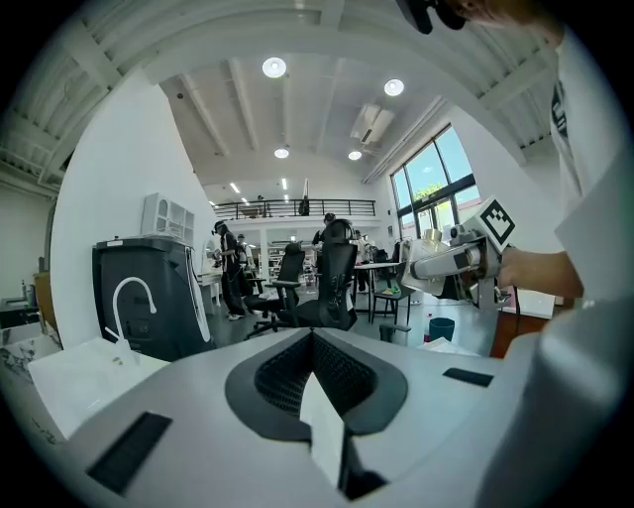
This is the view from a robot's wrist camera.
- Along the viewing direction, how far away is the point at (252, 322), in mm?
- 1970 millimeters
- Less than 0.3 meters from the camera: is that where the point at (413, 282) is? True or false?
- true
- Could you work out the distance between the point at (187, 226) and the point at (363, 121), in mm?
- 5602 millimeters
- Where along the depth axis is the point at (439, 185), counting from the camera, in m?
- 3.512 meters
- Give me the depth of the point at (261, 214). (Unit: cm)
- 602.6 centimeters
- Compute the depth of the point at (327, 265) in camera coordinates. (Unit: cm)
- 90.6 centimeters
